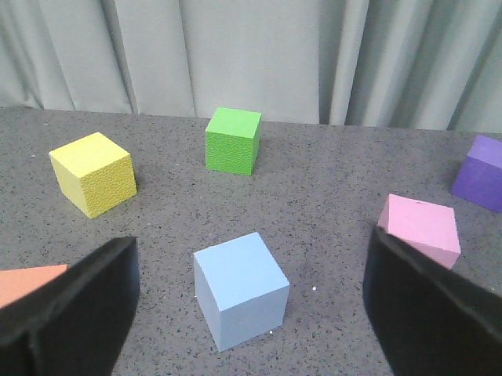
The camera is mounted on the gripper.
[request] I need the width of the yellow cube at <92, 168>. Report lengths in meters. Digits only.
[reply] 0.090
